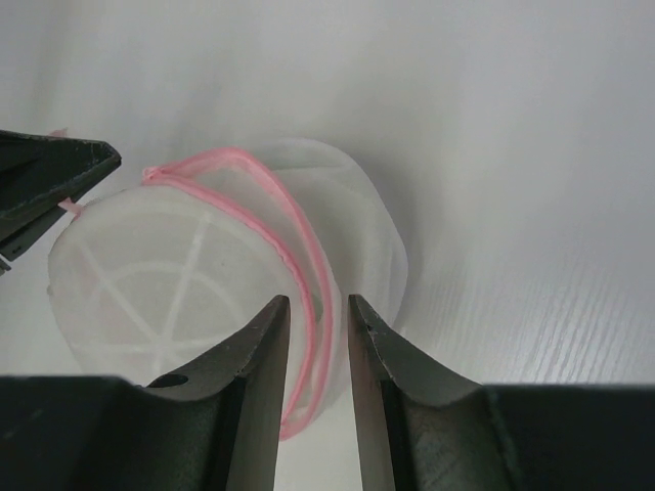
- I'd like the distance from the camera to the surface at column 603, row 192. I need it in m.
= 0.220
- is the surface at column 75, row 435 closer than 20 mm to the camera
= No
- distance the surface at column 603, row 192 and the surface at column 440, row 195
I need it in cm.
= 8.8
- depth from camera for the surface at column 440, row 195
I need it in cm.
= 25.0
